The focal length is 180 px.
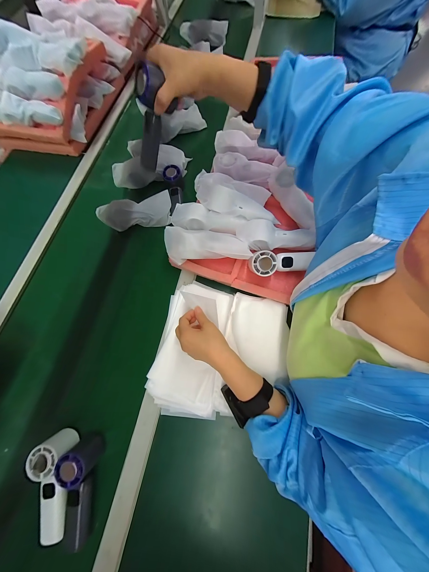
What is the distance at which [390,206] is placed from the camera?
189 millimetres

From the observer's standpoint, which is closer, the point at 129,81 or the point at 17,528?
the point at 17,528

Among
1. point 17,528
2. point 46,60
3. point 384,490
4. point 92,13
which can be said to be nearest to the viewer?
point 384,490

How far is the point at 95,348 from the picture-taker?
55.3 cm

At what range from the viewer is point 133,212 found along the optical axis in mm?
478

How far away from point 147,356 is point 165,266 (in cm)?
30.4

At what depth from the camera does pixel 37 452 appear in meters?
0.32

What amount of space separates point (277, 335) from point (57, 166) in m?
0.88

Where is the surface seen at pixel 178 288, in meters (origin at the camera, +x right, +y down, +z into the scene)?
(-0.089, 0.005, 0.452)

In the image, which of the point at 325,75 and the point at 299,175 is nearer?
the point at 325,75

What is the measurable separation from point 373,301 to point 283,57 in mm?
376

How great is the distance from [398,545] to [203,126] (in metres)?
0.89

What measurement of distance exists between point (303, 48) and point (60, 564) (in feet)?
5.96

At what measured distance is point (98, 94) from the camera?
634 mm

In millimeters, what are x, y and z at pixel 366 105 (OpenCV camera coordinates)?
(200, -237, 242)

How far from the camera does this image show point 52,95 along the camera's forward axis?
529 mm

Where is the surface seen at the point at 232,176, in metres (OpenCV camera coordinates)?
(0.046, -0.287, 0.481)

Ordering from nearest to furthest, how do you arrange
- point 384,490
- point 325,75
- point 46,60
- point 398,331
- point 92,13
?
point 384,490 → point 398,331 → point 325,75 → point 46,60 → point 92,13

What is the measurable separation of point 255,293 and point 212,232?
0.17 m

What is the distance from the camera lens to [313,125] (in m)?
0.30

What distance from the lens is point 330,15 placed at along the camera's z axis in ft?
2.60

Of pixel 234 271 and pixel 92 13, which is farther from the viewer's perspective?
pixel 92 13

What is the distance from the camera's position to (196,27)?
73.4cm
